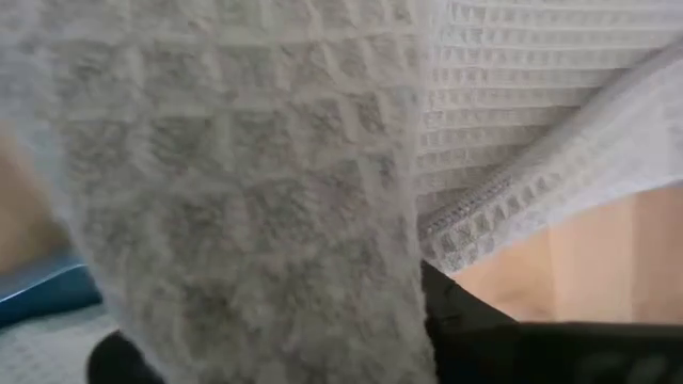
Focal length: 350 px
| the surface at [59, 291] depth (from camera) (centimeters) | 18.1 |
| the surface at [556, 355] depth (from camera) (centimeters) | 3.6 |
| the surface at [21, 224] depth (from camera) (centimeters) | 17.4 |
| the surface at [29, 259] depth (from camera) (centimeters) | 18.2 |
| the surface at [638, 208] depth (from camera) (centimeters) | 17.9 |
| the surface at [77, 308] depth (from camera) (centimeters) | 18.4 |
